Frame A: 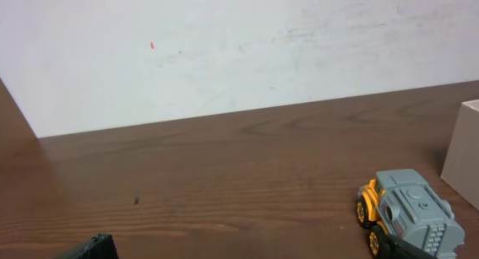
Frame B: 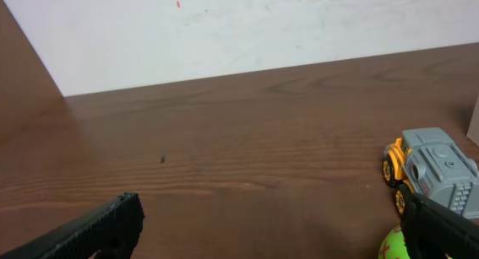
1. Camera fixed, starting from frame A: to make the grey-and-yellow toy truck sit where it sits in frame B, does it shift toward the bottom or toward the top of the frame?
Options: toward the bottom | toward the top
toward the top
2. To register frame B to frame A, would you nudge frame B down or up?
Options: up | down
down
